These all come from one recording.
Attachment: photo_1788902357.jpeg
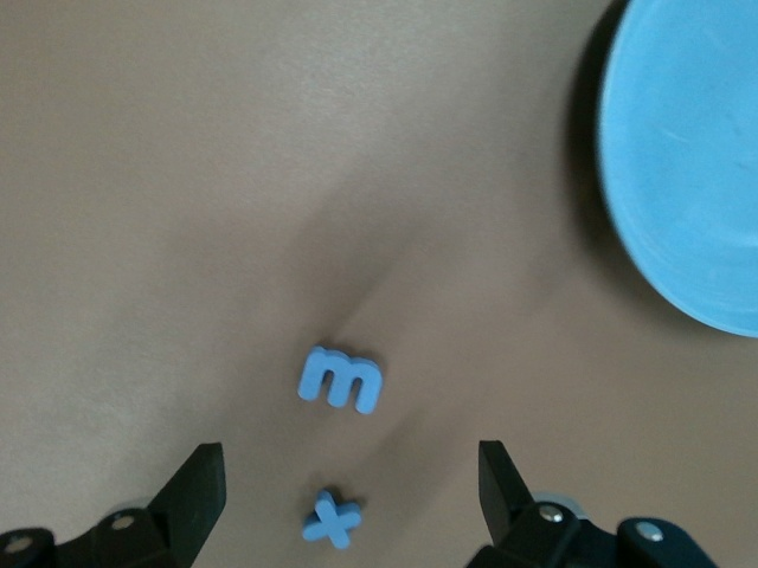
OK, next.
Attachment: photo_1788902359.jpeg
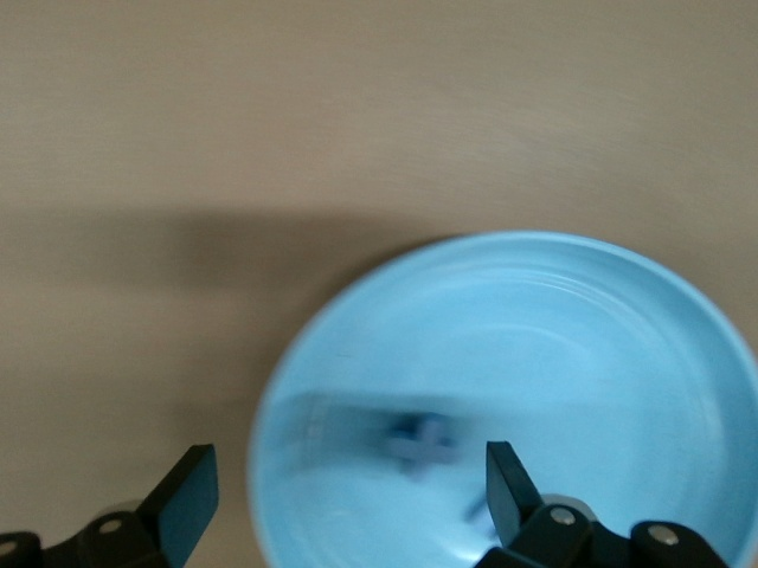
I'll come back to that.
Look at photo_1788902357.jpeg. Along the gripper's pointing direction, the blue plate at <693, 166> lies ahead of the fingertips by 6.0cm.
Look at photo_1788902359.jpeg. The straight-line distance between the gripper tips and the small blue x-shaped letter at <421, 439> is 3.8cm.
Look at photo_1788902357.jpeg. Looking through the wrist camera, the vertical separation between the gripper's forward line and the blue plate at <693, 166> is 10.9cm up.
